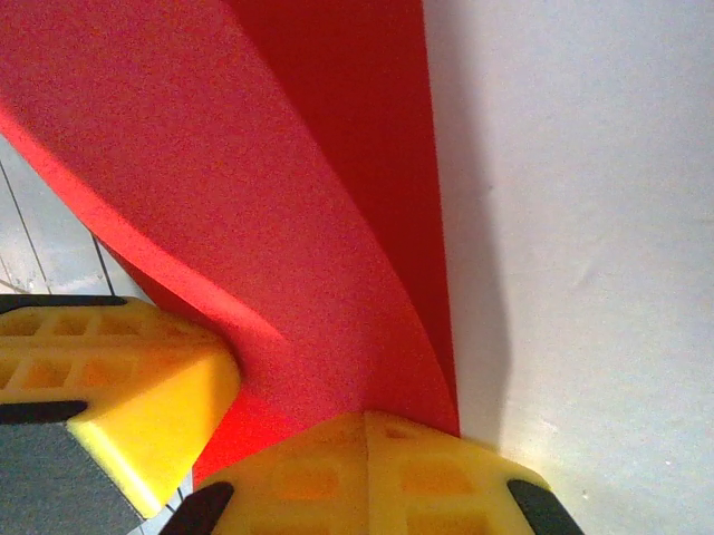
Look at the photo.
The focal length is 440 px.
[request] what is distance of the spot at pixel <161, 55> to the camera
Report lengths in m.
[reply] 0.09 m.
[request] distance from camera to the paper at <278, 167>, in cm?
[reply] 8 cm.
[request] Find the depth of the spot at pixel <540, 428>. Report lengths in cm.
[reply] 7 cm.
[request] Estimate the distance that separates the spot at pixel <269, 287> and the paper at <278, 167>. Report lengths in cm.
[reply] 3 cm.
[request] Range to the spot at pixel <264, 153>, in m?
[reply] 0.08 m.
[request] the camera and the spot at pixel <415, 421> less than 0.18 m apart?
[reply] Yep.
